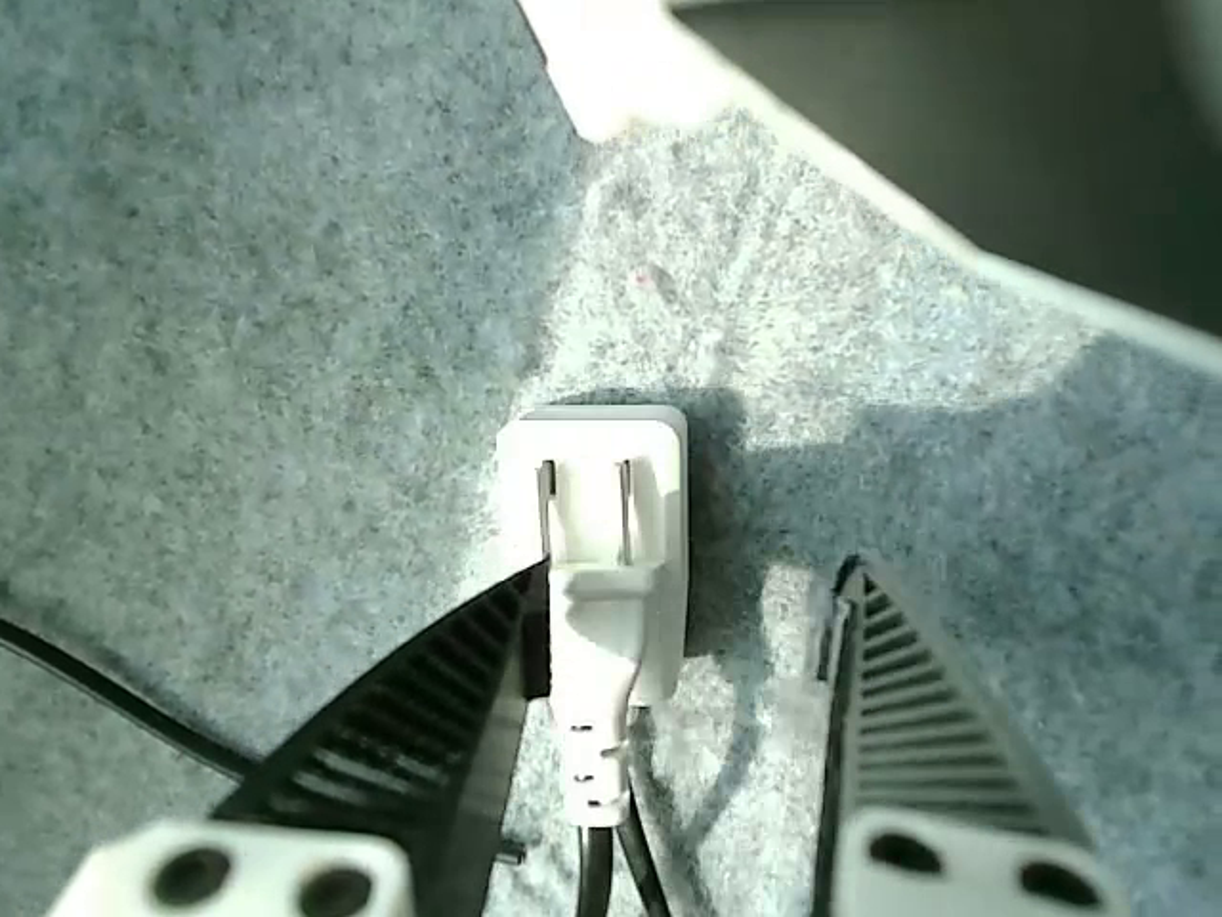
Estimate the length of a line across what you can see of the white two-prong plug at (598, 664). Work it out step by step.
Actual size ≈ 7.1 cm
Endpoints: (592, 408), (603, 826)
Apparent size = sqrt((603 - 592)^2 + (826 - 408)^2) = 418 px
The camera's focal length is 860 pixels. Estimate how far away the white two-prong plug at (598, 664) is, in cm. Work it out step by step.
Depth = focal length * actual size / apparent size = 860 * 7.1 / 418 = 14.6 cm
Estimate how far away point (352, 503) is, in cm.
16.3
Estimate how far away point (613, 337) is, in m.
0.147
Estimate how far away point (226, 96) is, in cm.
14.8
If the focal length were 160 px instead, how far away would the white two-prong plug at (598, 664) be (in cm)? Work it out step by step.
Depth = focal length * actual size / apparent size = 160 * 7.1 / 418 = 2.7 cm
